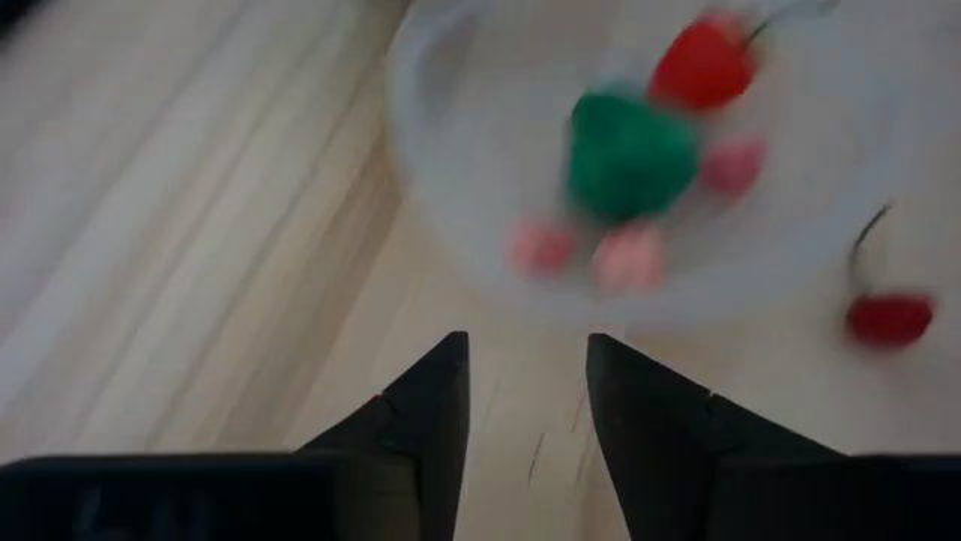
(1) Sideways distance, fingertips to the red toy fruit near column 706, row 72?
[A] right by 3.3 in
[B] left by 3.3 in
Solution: A
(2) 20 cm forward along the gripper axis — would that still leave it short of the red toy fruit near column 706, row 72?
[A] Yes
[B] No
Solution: B
